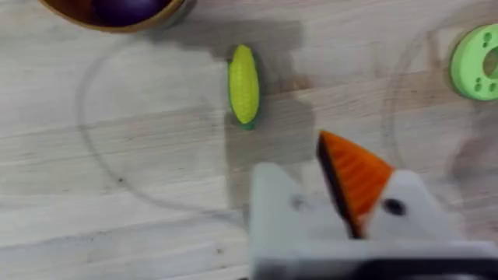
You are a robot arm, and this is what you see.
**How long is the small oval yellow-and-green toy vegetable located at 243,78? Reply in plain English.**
4in or so.

